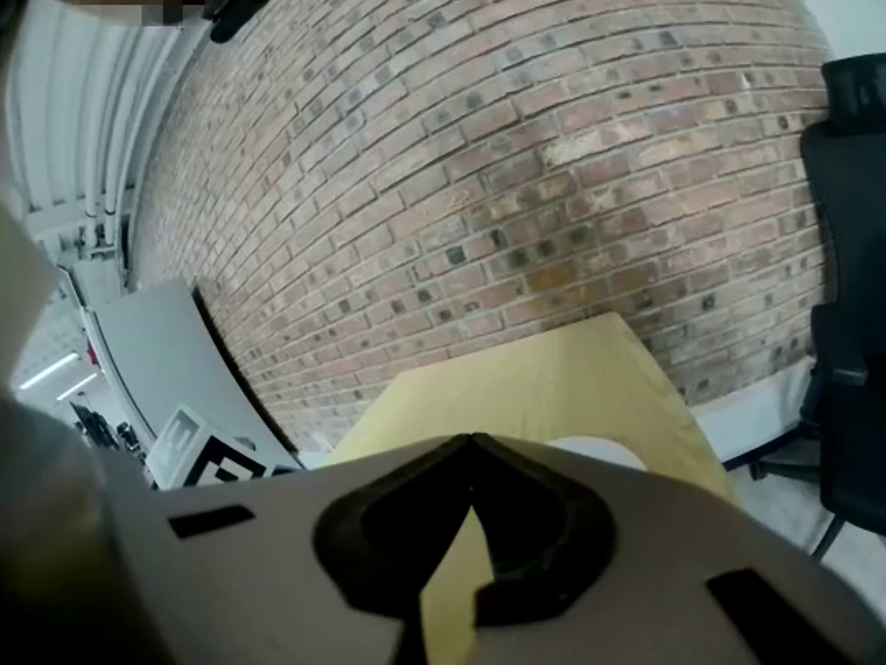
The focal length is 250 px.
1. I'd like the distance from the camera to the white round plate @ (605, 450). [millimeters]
The white round plate @ (605, 450) sits about 221 mm away.
